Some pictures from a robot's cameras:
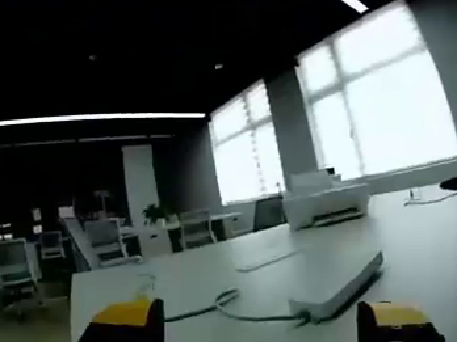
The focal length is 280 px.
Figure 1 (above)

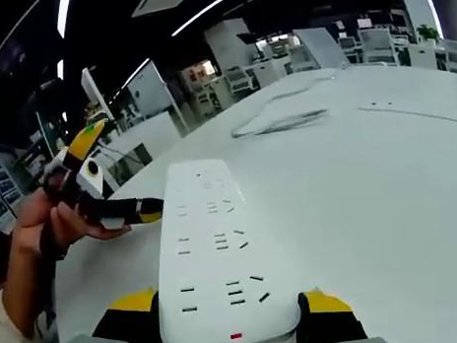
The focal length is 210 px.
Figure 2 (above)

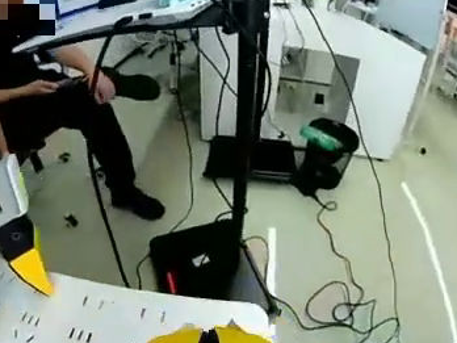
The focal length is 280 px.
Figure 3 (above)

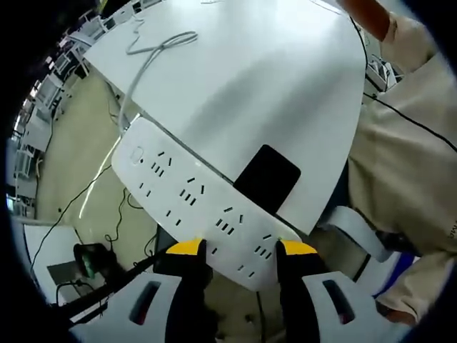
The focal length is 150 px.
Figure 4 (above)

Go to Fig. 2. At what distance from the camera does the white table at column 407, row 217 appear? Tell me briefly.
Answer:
Depth: 0.1 metres.
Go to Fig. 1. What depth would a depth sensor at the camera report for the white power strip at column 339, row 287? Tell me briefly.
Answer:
Close to 0.3 metres.
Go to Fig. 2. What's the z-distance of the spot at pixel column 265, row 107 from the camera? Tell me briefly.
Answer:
Looks like 0.5 metres.
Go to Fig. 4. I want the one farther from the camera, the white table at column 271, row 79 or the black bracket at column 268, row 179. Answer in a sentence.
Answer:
The white table lies farther out.
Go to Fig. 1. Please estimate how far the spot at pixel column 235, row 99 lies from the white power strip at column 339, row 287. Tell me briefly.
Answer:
Around 4.4 metres, point to point.
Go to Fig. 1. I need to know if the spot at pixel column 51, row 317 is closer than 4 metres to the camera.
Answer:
Yes
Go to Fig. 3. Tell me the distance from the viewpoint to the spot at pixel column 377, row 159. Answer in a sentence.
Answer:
The depth is 1.6 metres.
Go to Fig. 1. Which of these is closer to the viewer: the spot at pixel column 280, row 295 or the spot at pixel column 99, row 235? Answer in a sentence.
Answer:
Pretty sure it's the spot at pixel column 280, row 295.
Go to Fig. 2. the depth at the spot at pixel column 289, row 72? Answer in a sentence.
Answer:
It's roughly 3.4 metres from the lens.
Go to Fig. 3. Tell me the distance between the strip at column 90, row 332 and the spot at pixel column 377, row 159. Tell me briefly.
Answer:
Estimated: 1.8 metres.
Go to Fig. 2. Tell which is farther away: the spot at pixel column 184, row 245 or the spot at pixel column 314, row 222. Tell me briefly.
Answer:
The spot at pixel column 314, row 222, I'd say.
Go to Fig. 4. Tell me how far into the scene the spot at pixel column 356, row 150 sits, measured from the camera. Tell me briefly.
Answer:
Estimated at 0.3 metres.
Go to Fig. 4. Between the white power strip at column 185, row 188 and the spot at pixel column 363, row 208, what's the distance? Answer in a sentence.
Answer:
It's about 0.3 metres.
